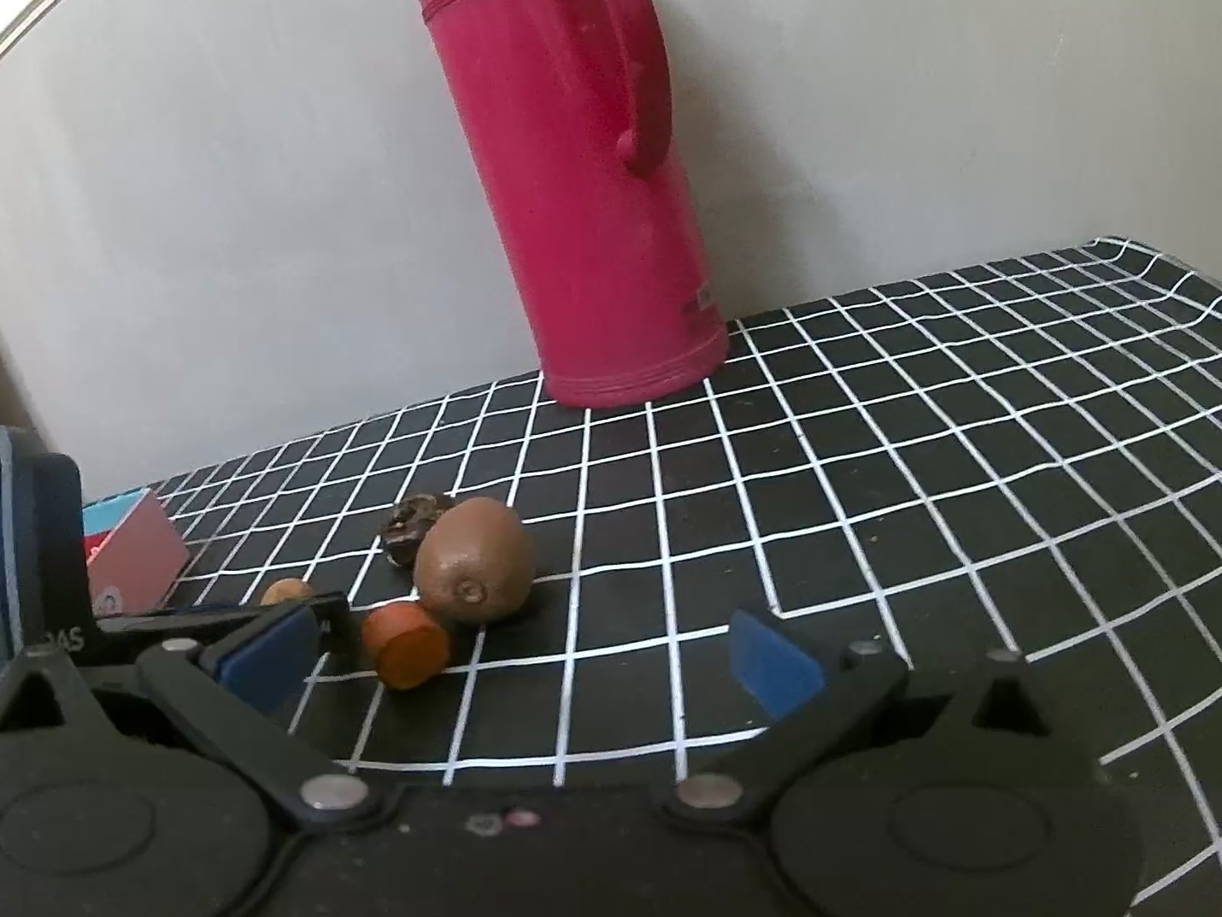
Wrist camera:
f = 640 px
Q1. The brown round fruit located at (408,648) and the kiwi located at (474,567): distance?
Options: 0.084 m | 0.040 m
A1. 0.040 m

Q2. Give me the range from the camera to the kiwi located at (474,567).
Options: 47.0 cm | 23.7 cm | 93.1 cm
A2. 23.7 cm

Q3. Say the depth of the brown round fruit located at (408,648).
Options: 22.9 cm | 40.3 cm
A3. 22.9 cm

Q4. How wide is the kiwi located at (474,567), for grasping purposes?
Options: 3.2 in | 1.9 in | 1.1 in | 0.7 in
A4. 1.9 in

